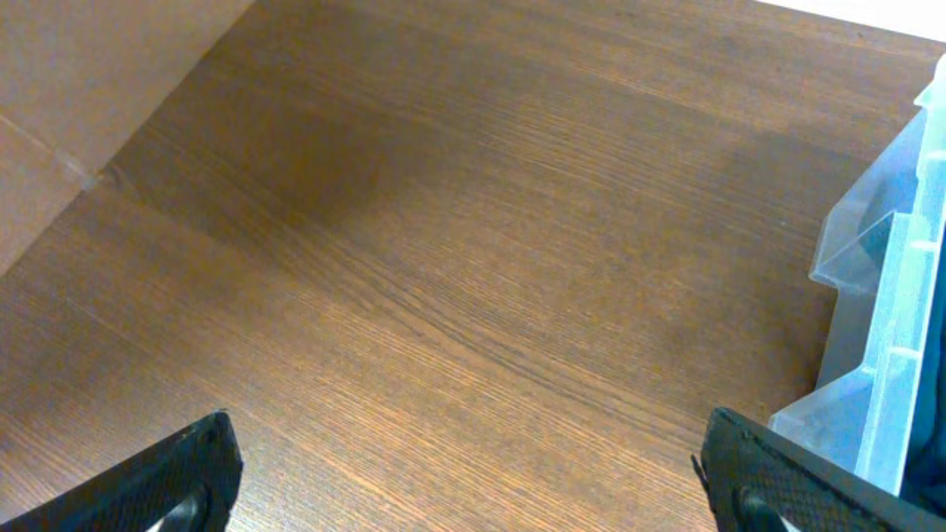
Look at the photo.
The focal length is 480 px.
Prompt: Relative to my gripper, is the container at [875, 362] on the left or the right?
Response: Right

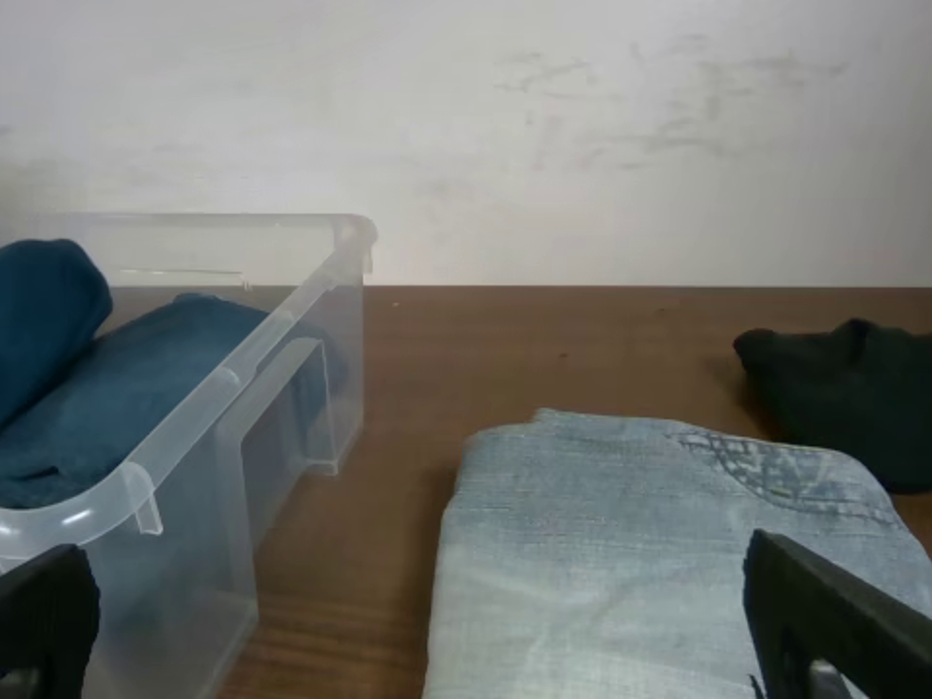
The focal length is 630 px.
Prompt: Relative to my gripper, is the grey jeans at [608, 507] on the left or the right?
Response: Right

